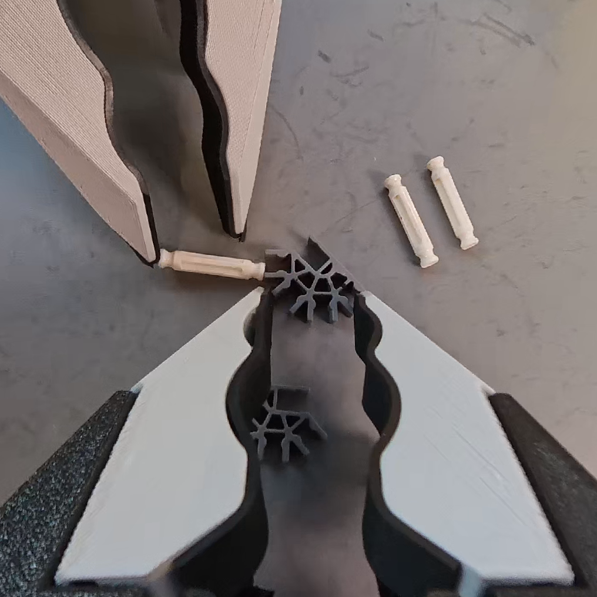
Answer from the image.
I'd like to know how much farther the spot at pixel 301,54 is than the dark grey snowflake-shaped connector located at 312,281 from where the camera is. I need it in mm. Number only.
24
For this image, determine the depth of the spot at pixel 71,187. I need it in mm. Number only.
165
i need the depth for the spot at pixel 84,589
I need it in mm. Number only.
59
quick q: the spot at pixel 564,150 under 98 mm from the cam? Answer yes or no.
No.
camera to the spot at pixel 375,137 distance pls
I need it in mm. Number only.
175
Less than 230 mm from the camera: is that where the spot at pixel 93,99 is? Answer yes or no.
Yes.
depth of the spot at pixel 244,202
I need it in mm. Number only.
151
